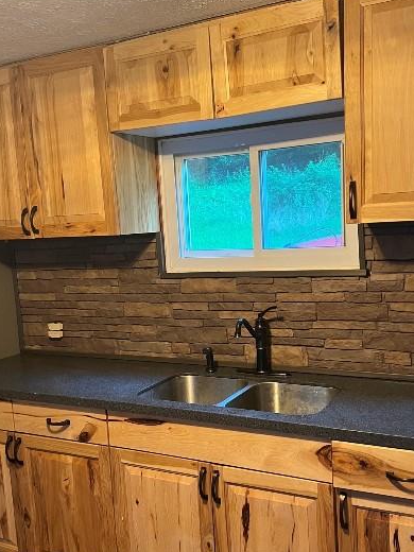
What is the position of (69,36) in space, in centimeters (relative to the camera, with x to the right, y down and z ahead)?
(-52, -90, 241)

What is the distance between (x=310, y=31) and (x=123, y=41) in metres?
0.76

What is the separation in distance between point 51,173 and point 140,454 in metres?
1.25

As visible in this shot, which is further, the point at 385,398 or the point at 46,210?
the point at 46,210

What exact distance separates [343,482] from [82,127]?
67.1 inches

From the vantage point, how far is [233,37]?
2.21 metres

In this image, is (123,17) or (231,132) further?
(231,132)

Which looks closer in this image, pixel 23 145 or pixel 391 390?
pixel 391 390

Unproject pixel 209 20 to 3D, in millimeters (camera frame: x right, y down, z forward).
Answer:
(10, -907, 2259)

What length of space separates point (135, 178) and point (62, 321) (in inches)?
36.0

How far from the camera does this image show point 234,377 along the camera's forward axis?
8.35ft

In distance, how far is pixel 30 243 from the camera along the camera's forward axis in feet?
10.5

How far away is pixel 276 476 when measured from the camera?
198cm

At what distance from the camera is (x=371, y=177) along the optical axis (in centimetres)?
204

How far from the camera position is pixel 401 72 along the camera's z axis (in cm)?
197

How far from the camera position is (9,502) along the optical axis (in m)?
2.62

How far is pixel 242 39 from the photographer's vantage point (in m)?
2.20

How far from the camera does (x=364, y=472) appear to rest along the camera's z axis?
1.82m

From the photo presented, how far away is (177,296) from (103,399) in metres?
0.69

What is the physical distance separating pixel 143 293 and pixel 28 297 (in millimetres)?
723

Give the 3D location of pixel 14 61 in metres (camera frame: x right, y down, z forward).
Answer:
(-0.82, -0.91, 2.70)
